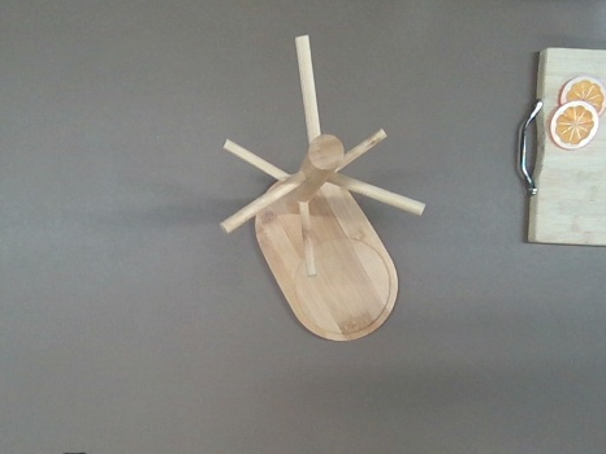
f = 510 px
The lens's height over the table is 0.634 m.
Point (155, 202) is 0.000 m above the table.
